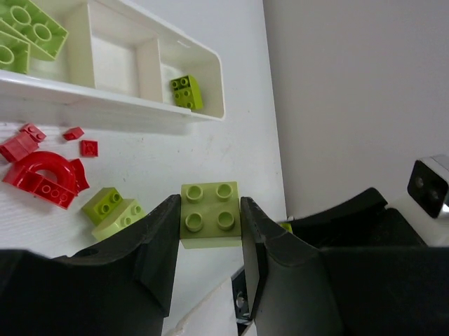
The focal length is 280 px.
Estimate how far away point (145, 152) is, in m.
0.340
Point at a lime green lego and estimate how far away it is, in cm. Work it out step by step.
Location: (184, 87)
Edge pixels: (174, 97), (200, 90)
Size in pixels = sqrt((200 - 174)^2 + (97 - 90)^2) = 27 px
Physical size ≈ 3.8 cm
Depth = focal length * physical size / size in pixels = 280 * 3.8 / 27 = 39.4 cm
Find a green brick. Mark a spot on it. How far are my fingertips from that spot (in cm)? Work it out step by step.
Where the fingertips would meet: at (215, 201), depth ≈ 14.9 cm
Green brick: at (209, 204), depth ≈ 15.0 cm
Forward = object depth - fingertip depth = 15.0 - 14.9 = 0.1 cm
Right of the fingertips ≈ -0.3 cm
Down from the fingertips ≈ 0.2 cm
Straight-line distance = sqrt(forward^2 + right^2 + down^2) = sqrt(0.1^2 + (-0.3)^2 + 0.2^2) = 0.4 cm
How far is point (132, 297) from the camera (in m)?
0.067
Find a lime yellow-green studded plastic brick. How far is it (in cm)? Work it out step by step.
Location: (128, 213)
Edge pixels: (92, 232), (139, 205)
Size in pixels = sqrt((139 - 92)^2 + (232 - 205)^2) = 54 px
Physical size ≈ 4.9 cm
Depth = focal length * physical size / size in pixels = 280 * 4.9 / 54 = 25.4 cm
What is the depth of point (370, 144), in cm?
69.5
